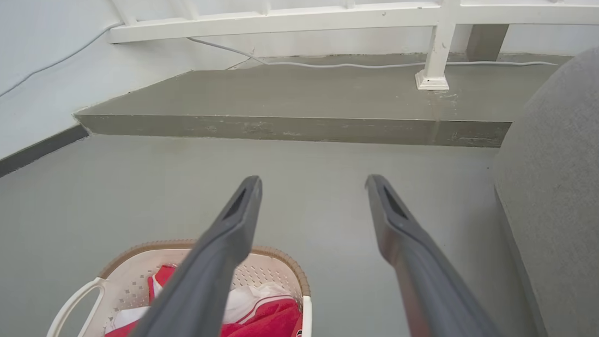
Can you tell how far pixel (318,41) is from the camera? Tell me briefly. Relative to the camera, pixel (318,41) sits at a depth of 83.2 centimeters.
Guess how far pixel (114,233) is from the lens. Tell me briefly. Pixel (114,233) sits 55.4 centimeters from the camera.
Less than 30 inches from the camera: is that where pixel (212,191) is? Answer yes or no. Yes
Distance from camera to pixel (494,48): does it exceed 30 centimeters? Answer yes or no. Yes
